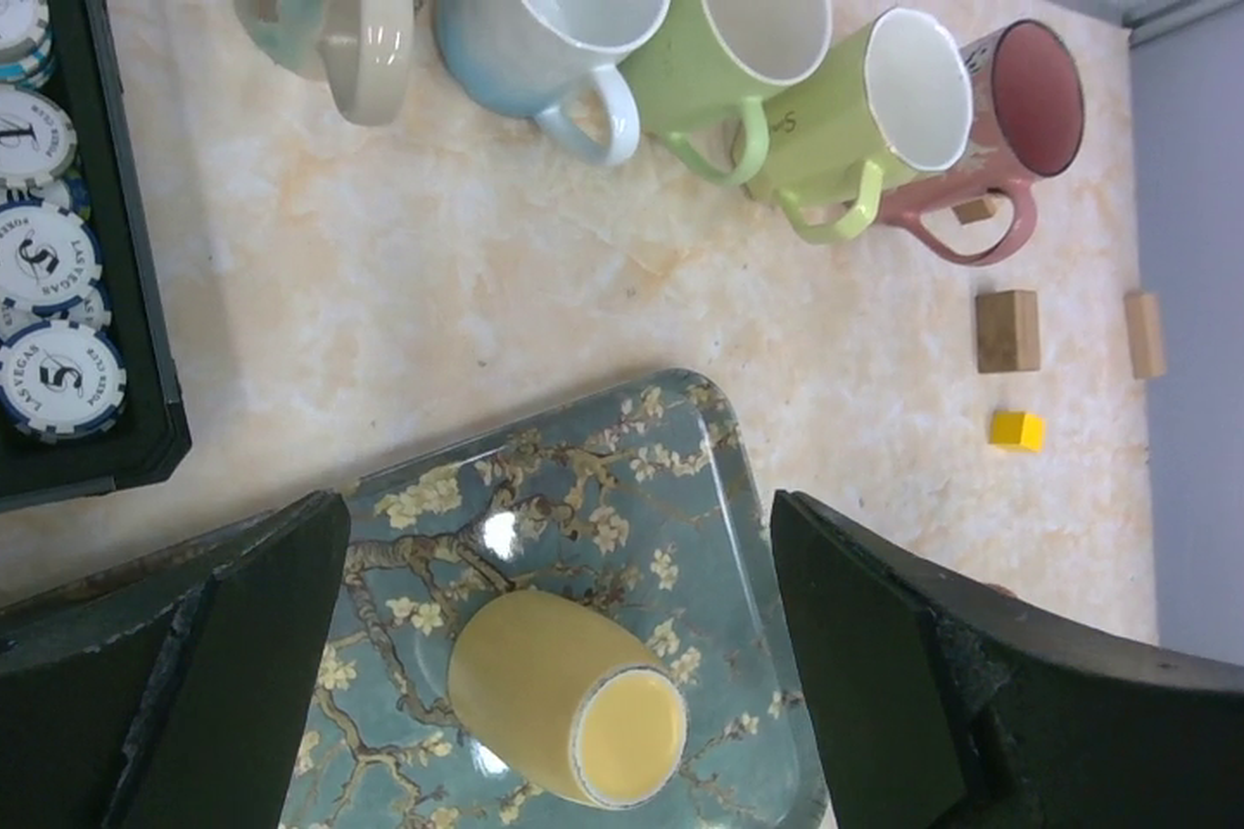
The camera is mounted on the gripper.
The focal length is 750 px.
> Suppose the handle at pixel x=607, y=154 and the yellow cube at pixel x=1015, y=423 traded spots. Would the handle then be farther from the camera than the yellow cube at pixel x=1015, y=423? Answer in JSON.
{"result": "yes"}
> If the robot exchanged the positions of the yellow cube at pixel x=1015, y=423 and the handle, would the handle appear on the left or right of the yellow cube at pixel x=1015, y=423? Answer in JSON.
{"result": "right"}
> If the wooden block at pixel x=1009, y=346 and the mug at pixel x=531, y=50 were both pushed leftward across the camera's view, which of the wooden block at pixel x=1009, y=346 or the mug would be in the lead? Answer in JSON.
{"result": "the mug"}
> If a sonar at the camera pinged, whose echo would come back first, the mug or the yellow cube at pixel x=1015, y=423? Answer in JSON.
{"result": "the mug"}
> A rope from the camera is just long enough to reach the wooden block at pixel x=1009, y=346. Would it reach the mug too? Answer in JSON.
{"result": "yes"}
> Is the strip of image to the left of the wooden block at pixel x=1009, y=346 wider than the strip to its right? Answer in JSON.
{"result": "yes"}
